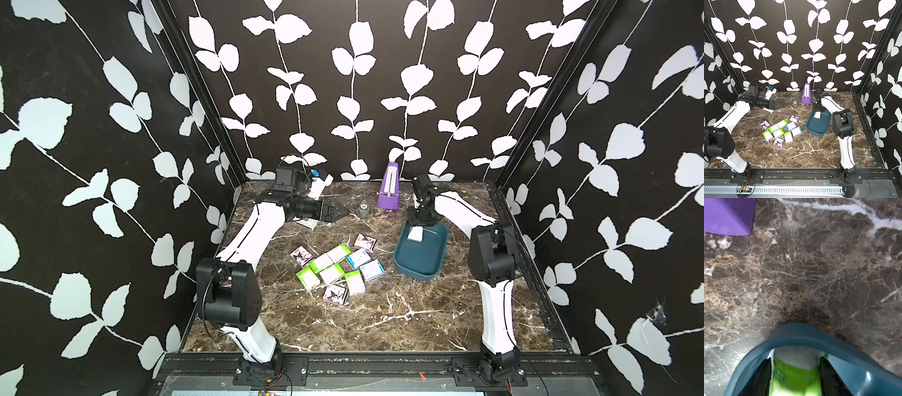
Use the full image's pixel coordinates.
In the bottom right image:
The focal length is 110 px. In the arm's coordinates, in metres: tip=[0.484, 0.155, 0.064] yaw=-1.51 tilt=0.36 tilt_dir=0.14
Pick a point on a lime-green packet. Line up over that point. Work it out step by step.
Lime-green packet: at (795, 376)
Going straight down, the gripper lands at: (794, 362)
Offset right in the image ≈ 0.001 m
Offset up in the image ≈ 0.002 m
Image right, in the arm's axes = (cos(yaw), sin(yaw)) = (cos(-1.51), sin(-1.51)) = (0.061, -0.998)
Image up, in the arm's axes = (-sin(yaw), cos(yaw)) = (0.998, 0.061)
Move = offset right × image right + offset up × image up = 0.001 × (0.061, -0.998) + 0.002 × (0.998, 0.061) = (0.002, -0.001) m
Target = tip + move = (0.484, 0.155) + (0.002, -0.001) = (0.486, 0.154) m
Distance to move = √(0.002² + (-0.001)²) = 0.002 m
Lined up before the move (within 0.02 m)? 0.002 < 0.02, so yes
